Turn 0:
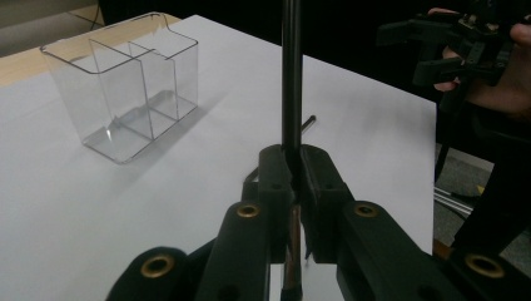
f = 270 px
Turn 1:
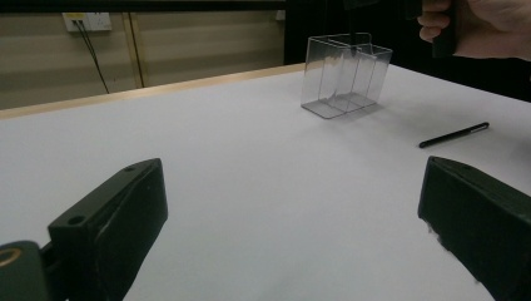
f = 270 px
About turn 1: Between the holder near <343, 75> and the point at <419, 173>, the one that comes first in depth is the point at <419, 173>.
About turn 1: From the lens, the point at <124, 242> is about 67 mm away.
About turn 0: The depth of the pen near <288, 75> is 86 mm.
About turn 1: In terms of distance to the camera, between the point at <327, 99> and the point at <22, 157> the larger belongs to the point at <327, 99>.
